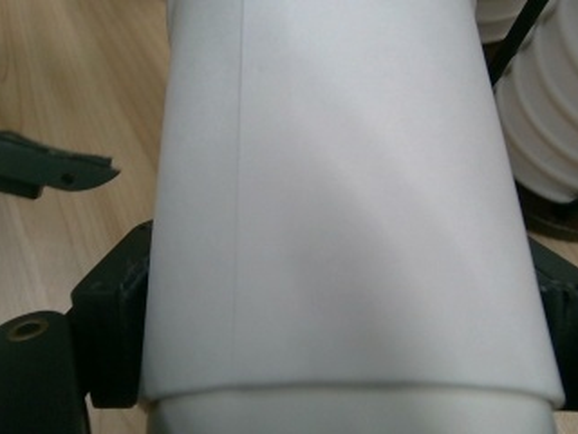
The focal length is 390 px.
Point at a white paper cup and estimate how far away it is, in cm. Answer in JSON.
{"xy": [338, 181], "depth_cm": 5.5}
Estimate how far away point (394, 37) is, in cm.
6.3
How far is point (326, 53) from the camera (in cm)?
6.1
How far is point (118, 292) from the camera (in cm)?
6.4
